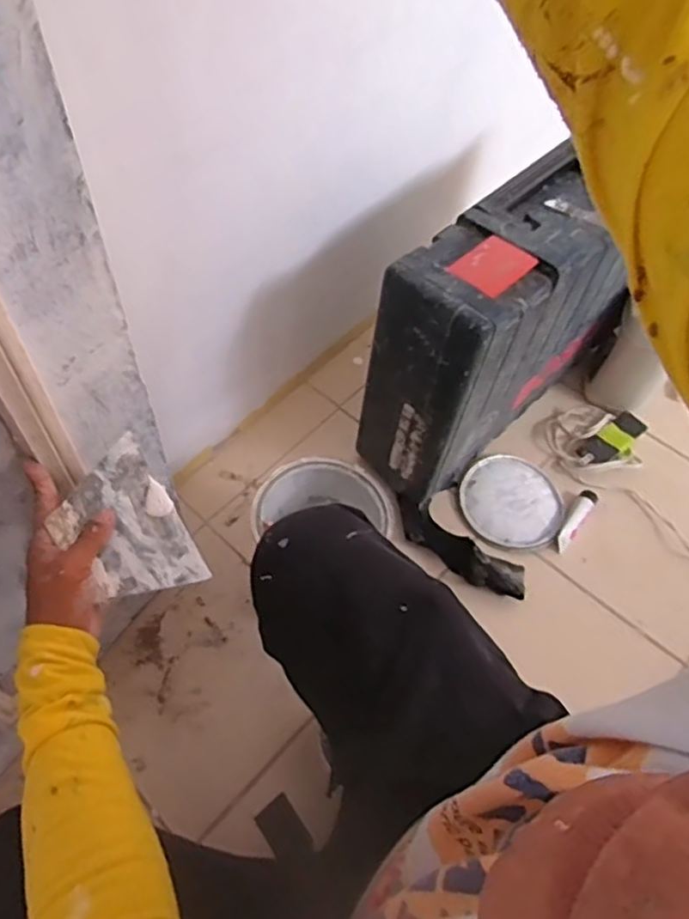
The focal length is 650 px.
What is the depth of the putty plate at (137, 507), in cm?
56.2
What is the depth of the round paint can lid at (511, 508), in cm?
99.0
